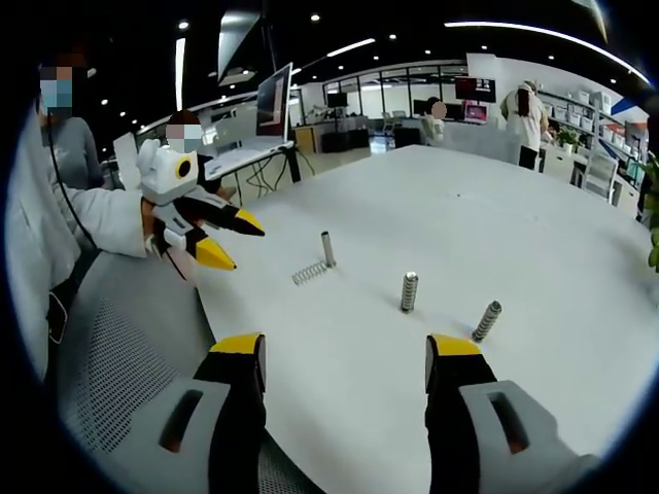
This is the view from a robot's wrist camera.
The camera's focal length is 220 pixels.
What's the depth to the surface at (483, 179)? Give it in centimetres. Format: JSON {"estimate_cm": 58.4}
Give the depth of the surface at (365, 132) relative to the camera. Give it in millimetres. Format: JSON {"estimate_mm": 4910}
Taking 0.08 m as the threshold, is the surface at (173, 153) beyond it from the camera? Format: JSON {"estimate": true}
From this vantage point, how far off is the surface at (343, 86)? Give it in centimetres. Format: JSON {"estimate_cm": 495.3}
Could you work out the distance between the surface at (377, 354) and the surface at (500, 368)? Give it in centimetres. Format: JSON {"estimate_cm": 13.9}
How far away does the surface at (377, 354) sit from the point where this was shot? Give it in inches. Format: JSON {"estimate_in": 8.0}
